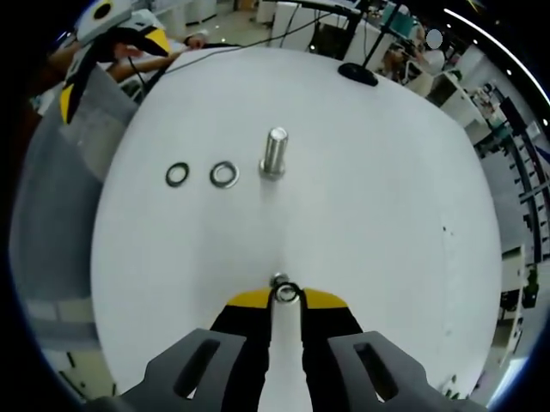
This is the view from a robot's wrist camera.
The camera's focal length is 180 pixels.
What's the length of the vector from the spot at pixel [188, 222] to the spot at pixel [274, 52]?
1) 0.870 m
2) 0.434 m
2
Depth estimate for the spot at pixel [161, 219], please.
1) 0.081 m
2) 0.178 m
2
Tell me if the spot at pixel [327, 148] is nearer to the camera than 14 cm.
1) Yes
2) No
2
